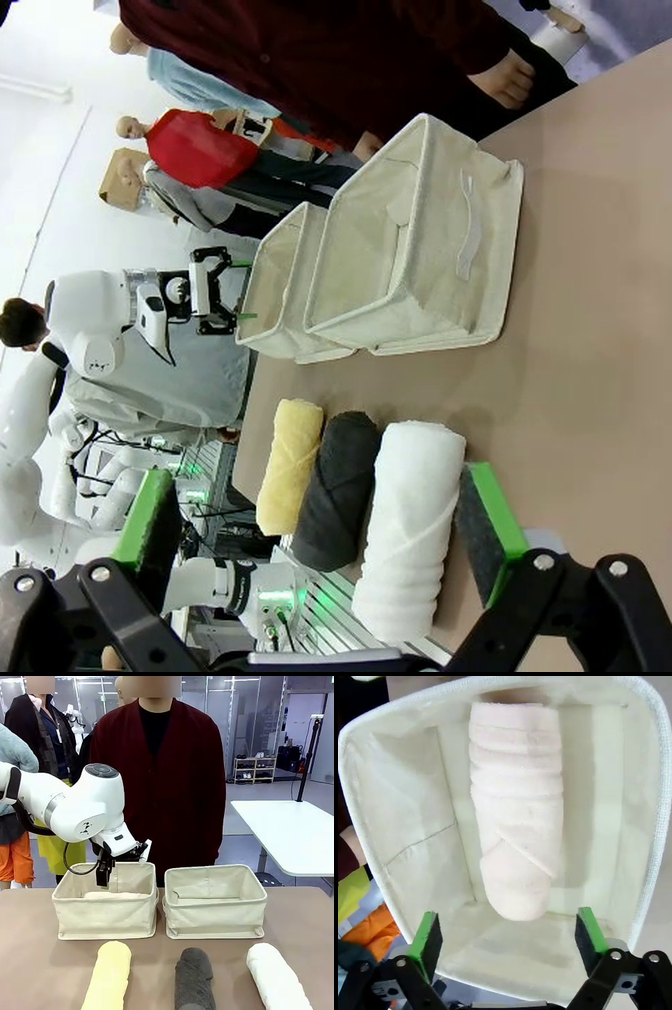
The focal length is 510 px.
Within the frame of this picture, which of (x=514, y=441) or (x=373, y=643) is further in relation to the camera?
(x=373, y=643)

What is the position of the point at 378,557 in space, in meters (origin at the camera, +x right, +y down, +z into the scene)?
(0.042, 0.213, 0.457)

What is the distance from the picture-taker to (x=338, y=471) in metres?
0.618

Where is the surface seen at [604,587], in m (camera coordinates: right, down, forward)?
(0.054, 0.050, 0.083)

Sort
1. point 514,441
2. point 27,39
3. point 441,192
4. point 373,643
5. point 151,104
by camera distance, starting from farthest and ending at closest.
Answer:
point 151,104
point 27,39
point 373,643
point 441,192
point 514,441

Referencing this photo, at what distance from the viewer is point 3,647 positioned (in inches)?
2.58

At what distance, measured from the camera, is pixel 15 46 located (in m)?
3.411

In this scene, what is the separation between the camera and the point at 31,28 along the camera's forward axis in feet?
10.500

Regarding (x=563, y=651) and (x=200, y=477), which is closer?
(x=563, y=651)

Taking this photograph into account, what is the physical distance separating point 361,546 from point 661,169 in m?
0.552

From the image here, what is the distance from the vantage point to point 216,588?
981mm

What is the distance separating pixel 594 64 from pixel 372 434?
1.621 metres

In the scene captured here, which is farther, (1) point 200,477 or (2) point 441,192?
(1) point 200,477

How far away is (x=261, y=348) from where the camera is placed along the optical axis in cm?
93.3

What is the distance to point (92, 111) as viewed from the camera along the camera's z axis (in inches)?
174.07

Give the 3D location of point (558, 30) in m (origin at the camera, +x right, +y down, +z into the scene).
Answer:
(0.839, -1.149, 1.540)

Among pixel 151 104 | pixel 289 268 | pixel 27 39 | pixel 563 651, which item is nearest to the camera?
pixel 563 651

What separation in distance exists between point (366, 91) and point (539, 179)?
379 millimetres

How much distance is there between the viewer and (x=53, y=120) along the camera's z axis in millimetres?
4248

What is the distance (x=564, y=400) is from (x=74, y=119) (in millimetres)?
5330

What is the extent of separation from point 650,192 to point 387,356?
0.424 m

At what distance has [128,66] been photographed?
374.8 centimetres

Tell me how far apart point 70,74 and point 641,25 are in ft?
15.026
